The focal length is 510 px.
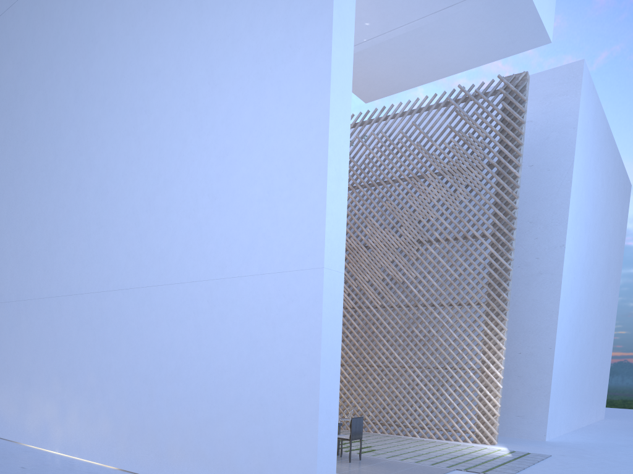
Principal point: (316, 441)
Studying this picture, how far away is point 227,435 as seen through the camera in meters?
3.25

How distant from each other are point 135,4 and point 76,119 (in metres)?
0.95

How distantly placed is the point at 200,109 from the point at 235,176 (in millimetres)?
543

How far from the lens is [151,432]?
3.74 metres

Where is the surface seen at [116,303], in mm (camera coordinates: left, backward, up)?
(1516, -3857, 1042)

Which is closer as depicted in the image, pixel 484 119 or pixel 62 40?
pixel 62 40

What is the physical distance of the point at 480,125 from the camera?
5.84 meters

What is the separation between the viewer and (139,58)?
3.43 metres

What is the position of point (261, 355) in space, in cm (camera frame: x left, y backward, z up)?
(32, -301, 51)

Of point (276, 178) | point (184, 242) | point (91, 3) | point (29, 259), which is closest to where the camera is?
point (276, 178)

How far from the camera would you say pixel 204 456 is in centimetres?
341

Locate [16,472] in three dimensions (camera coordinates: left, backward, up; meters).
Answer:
(2.26, -3.84, -0.24)

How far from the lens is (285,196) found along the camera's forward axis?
2793mm

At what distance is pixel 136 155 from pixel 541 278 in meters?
5.16

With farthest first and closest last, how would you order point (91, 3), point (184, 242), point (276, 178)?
point (91, 3), point (184, 242), point (276, 178)

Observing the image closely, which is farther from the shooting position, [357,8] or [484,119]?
[484,119]

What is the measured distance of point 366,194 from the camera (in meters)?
6.62

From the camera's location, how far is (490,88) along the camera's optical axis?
22.1 ft

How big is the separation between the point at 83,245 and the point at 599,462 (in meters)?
5.21

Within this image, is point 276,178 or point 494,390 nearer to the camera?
point 276,178

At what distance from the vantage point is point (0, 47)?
15.0ft

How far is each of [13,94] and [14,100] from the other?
0.05 m

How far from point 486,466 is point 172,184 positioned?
11.4 feet
